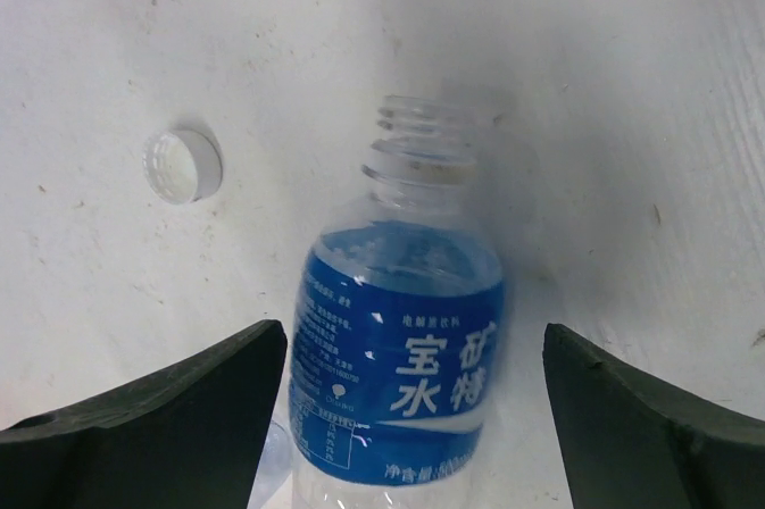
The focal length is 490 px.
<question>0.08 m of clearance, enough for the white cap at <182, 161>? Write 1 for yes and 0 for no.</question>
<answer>1</answer>
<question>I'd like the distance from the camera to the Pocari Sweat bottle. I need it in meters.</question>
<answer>0.126 m</answer>
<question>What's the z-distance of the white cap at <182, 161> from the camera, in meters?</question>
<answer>0.205 m</answer>
